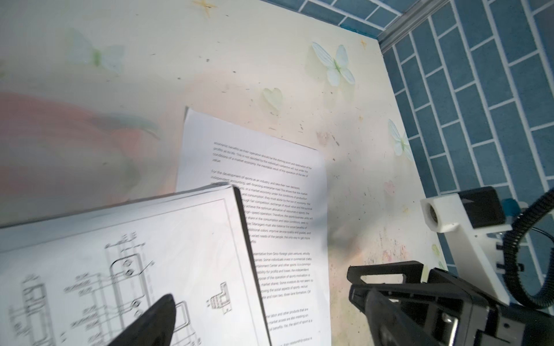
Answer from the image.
Operator: Distance of the spot at <299, 84> from the lens?
Robot: 0.316 m
Operator: What's the distance between the spot at <286, 305> and the spot at <477, 143>?
Robot: 0.551 m
Operator: In terms of distance to the camera, which is greater: the spot at <286, 305> or the spot at <471, 20>?
Robot: the spot at <471, 20>
Operator: How far is the spot at <70, 228> away from the spot at <299, 84>?
Robot: 0.322 m
